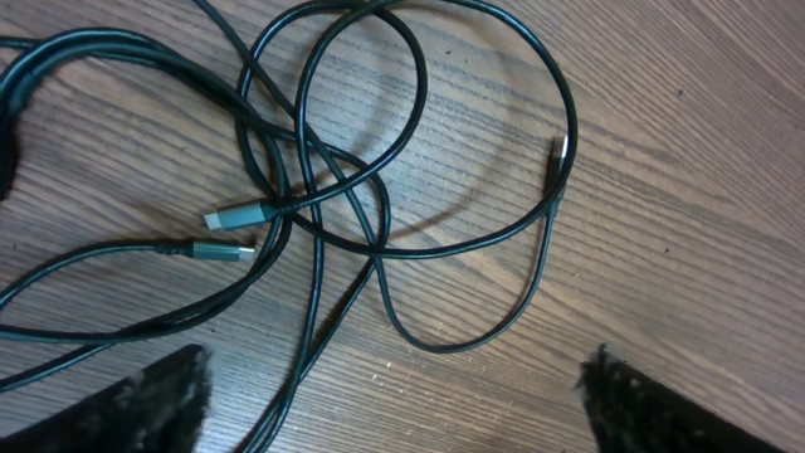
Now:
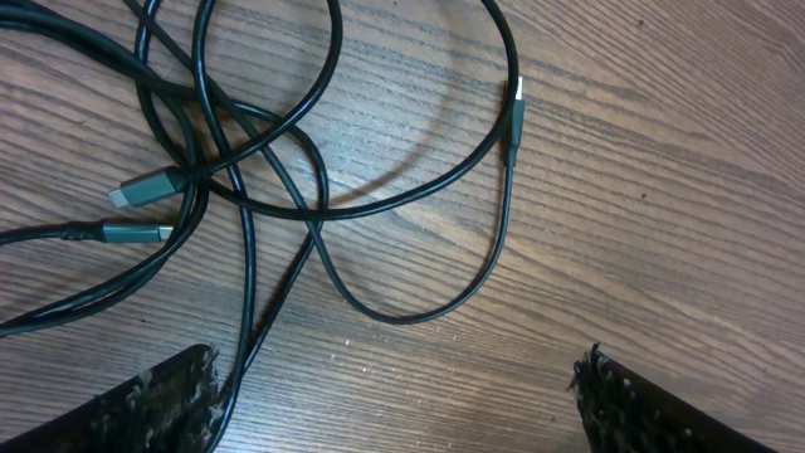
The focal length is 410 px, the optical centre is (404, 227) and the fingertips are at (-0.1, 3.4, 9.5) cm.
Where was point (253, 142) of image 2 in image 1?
[339, 184]
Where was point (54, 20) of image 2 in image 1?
[178, 61]
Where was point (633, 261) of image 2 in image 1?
[651, 309]
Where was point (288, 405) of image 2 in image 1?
[329, 418]
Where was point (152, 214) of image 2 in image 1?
[236, 236]
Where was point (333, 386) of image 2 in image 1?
[372, 404]
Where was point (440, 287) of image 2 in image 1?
[476, 320]
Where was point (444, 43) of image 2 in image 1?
[505, 99]
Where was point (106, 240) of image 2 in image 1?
[192, 256]
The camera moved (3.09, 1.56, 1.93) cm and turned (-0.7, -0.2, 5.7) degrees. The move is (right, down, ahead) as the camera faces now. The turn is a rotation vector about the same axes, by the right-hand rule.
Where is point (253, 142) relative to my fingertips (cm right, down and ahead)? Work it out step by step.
Match in image 1: (339, 184)
Lens distortion: small
With the camera's turn undone = (339, 184) rotated by (0.7, 0.2, -5.7) degrees = (336, 186)
Parallax in x = 336 − 253 = 83 px
Pixels from centre = 336 − 404 = -68 px
Depth = (focal length × move right − pixels from centre × move ahead) ÷ parallax = (410 × 3.09 − (-68) × 1.93) ÷ 83 = (1266.9 − (-131.24)) ÷ 83 = 1398.14 ÷ 83 = 16.8 cm
Right of the camera = (x − centre x) × depth ÷ focal length = (253 − 404) × 16.8 ÷ 410 = -6.2 cm
Down from the camera = (y − centre y) × depth ÷ focal length = (142 − 227) × 16.8 ÷ 410 = -3.5 cm
Offset = (right, down, depth) − fingertips = (-6.2, -3.5, 16.8) − (-0.1, 3.4, 9.5) = (-6.1, -6.9, 7.3) cm
If I closed now, would that point be between the fingertips? no
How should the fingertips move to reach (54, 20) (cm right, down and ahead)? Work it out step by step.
Match in image 1: (178, 61)
Lens distortion: small
With the camera's turn undone = (178, 61) rotated by (0.7, 0.2, -5.7) degrees = (163, 79)
Parallax in x = 163 − 54 = 109 px
Pixels from centre = 163 − 404 = -241 px
Depth = (focal length × move right − pixels from centre × move ahead) ÷ parallax = (410 × 3.09 − (-241) × 1.93) ÷ 109 = (1266.9 − (-465.13)) ÷ 109 = 1732.03 ÷ 109 = 15.9 cm
Right of the camera = (x − centre x) × depth ÷ focal length = (54 − 404) × 15.9 ÷ 410 = -13.6 cm
Down from the camera = (y − centre y) × depth ÷ focal length = (20 − 227) × 15.9 ÷ 410 = -8.0 cm
Offset = (right, down, depth) − fingertips = (-13.6, -8.0, 15.9) − (-0.1, 3.4, 9.5) = (-13.5, -11.4, 6.4) cm
If I closed now, would that point be between the fingertips? no
